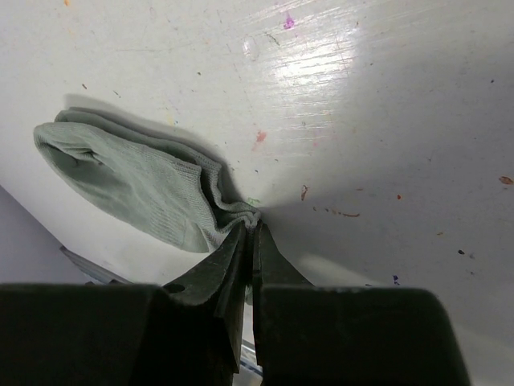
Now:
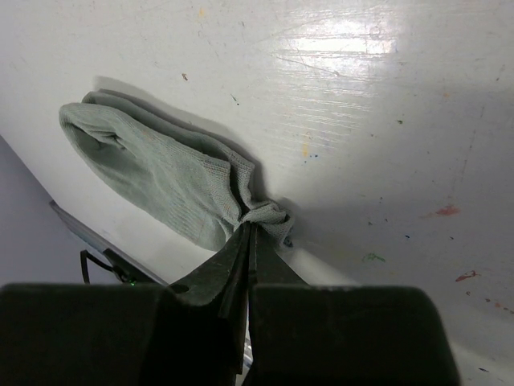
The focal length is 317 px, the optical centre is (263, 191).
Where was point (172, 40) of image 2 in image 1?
[65, 59]
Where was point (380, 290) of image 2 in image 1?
on the gripper
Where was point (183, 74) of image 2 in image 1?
[82, 84]
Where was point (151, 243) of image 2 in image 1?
[136, 258]
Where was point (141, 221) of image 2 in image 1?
[120, 237]
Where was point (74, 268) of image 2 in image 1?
hidden
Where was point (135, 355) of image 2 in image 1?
on the gripper
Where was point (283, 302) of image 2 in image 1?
on the gripper
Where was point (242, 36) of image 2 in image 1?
[97, 41]
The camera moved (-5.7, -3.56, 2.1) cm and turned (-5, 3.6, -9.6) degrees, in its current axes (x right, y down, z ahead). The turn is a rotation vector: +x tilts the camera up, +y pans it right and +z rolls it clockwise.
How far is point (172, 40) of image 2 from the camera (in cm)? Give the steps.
Match in image 1: (65, 59)
Lens distortion: small
Corrected for the turn = (65, 59) rotated by (5, -3.6, 9.6) degrees = (56, -18)
Disparity in x = 56 - 172 = -116 px
Pixels from centre = 56 - 263 = -207 px
Depth = (focal length * move right - pixels from centre * move ahead) / disparity = (317 * (-5.7) - (-207) * 2.1) / (-116) = (-1806.9 - (-434.7)) / (-116) = -1372.2 / (-116) = 11.8 cm
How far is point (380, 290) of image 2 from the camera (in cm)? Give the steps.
Match in image 1: it moves with the camera, so can't triangulate
Depth ≈ 3.4 cm
